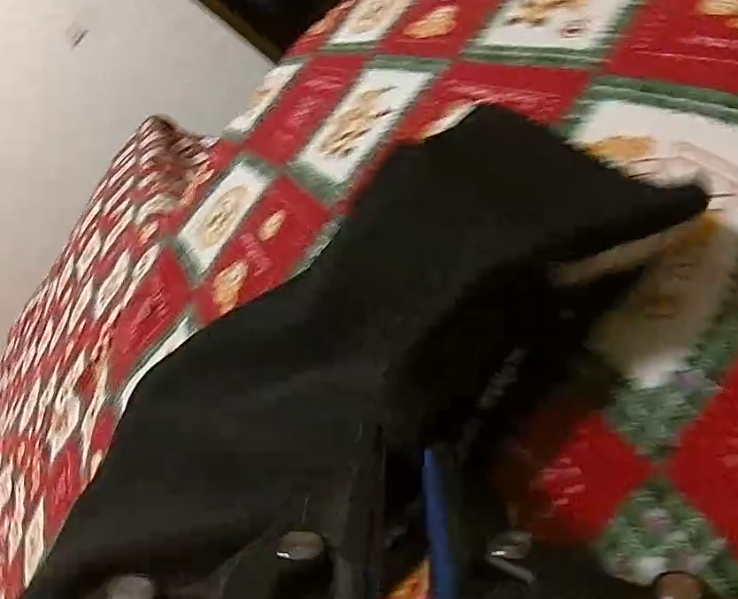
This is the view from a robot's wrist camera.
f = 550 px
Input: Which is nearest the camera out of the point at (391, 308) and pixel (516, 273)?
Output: Pixel (516, 273).
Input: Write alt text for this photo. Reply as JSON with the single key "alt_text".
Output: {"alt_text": "Blurry close-up of black fabric on a red, white and green patchwork-patterned cloth"}
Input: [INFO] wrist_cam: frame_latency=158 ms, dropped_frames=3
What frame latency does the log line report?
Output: 158 ms
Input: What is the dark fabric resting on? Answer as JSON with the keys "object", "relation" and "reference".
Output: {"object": "black fabric", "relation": "on", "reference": "red, white and green patterned cloth"}
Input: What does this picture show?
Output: A slightly blurry close-up shows a piece of black fabric lying over a red, white and green patterned cloth, with parts of a gripper at the bottom edge.
